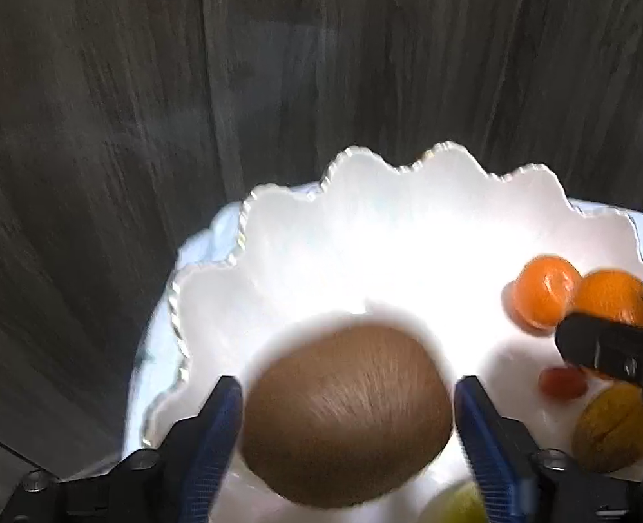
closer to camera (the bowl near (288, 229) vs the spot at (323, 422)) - The spot at (323, 422).
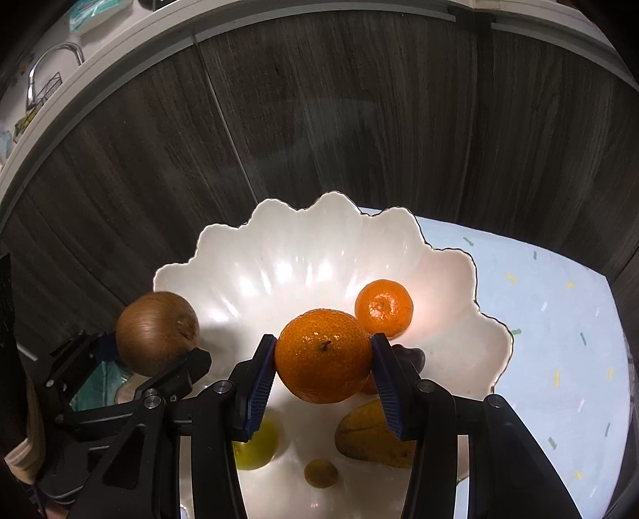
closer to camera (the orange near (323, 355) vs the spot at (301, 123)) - The orange near (323, 355).
